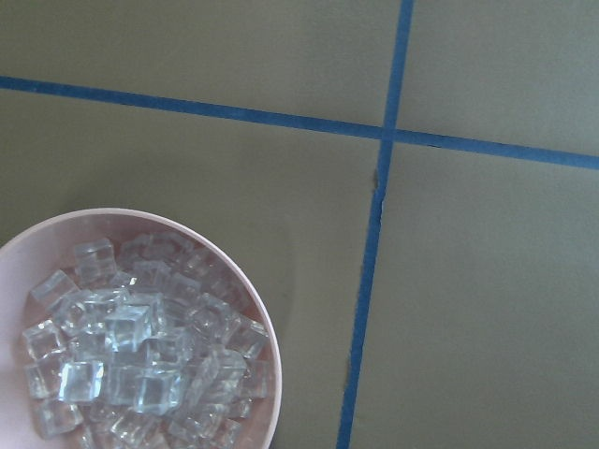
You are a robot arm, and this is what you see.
Does the ice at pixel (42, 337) have a width smaller than 6 centimetres? Reply YES or NO.
YES.
Up or down in the image: which way must the ice move to reach the pink bowl at pixel (38, 252)?
Up.
